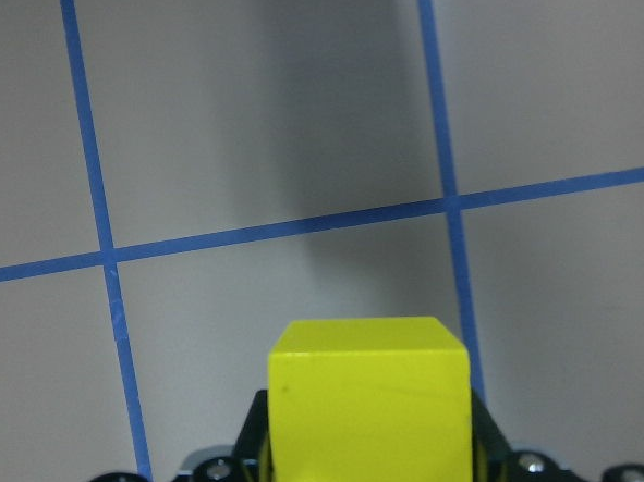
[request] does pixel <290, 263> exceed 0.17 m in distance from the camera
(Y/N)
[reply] Y
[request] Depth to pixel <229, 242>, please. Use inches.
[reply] Roughly 14.2 in from the viewpoint.
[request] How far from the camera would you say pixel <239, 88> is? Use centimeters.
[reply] I'd say 35.7 cm.
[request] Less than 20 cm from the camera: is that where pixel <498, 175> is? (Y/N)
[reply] N
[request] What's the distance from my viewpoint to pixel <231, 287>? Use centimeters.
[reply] Depth: 36.2 cm.
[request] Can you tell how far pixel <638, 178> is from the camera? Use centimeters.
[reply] 34.3 cm from the camera.
